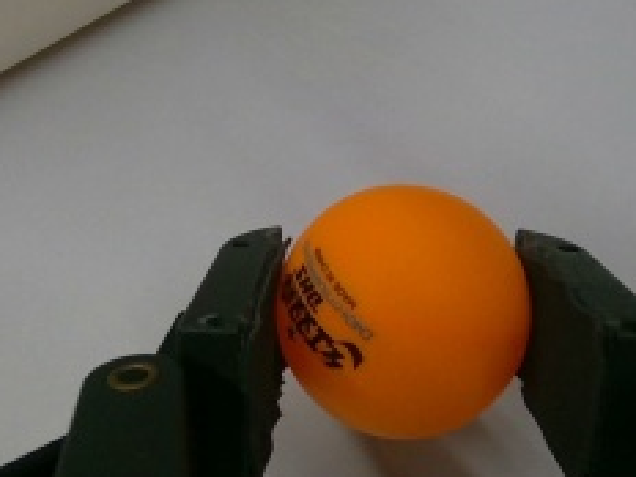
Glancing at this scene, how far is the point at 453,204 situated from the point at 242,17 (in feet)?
0.48

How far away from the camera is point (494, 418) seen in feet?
0.41

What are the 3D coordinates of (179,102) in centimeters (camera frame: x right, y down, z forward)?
(-4.2, -4.1, 18.0)

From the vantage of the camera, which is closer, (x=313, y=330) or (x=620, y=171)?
(x=313, y=330)

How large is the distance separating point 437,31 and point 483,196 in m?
0.06

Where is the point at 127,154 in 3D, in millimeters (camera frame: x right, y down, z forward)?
(-54, -24, 172)

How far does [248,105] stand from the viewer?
0.582 ft

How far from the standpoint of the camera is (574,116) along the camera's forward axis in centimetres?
16.3

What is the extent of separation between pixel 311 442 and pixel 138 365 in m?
0.07

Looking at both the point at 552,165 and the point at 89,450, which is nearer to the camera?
the point at 89,450

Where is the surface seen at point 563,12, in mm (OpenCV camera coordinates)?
(78, -72, 185)

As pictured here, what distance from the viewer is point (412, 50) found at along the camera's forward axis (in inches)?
7.19

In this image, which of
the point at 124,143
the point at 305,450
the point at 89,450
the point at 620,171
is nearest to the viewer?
the point at 89,450

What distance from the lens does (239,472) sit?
0.226ft

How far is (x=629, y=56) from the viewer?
17.3 cm

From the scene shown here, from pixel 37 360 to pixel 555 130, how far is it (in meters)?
0.14

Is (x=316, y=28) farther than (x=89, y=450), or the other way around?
(x=316, y=28)

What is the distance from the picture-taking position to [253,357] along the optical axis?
69 mm

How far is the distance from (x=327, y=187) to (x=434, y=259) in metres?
0.09

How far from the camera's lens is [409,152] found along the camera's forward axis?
0.16m

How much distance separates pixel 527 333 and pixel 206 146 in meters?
0.12

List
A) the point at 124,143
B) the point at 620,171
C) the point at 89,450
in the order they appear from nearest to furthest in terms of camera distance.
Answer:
the point at 89,450 < the point at 620,171 < the point at 124,143

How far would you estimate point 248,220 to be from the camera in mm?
156
